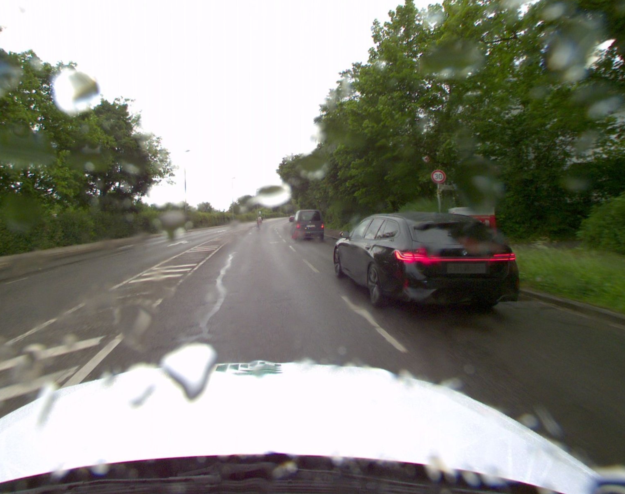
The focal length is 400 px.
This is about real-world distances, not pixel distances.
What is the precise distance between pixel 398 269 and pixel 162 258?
8985mm

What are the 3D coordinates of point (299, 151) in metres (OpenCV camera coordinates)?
(-2.06, -12.72, 53.45)

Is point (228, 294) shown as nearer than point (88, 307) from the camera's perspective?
No

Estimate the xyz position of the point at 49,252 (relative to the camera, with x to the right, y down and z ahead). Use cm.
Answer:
(-1204, 34, 1657)

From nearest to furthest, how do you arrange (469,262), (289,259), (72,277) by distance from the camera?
1. (469,262)
2. (72,277)
3. (289,259)

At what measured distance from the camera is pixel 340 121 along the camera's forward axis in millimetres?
20996

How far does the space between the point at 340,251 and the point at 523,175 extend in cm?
1212

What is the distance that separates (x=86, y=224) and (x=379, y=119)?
19.4 meters

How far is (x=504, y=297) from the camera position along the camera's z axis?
228 inches

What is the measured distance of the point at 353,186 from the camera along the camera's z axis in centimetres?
2557

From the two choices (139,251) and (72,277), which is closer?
(72,277)

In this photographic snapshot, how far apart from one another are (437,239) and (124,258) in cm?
1123

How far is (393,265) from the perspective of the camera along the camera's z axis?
18.0ft

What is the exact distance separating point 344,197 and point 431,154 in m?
12.3

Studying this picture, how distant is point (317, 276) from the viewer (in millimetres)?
9232

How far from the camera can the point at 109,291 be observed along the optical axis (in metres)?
7.06

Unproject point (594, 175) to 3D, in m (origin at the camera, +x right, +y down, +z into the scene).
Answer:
(11.46, -3.02, 18.77)

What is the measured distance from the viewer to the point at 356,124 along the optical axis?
21.7 meters

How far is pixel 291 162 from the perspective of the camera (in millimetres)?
52102

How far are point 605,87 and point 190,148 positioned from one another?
4352 centimetres

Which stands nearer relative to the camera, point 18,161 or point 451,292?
point 451,292

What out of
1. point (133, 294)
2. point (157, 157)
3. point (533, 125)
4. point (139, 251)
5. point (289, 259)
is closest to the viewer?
point (133, 294)

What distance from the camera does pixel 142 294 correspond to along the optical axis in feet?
22.2
